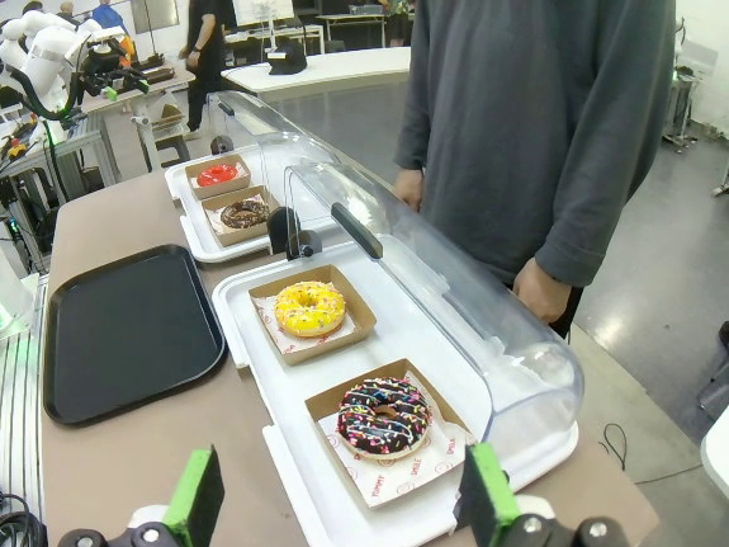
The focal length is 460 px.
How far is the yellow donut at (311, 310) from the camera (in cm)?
59.3
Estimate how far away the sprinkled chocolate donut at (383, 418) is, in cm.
46.5
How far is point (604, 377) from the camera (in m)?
1.477
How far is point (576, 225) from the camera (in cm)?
47.6
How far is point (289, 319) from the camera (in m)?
0.574
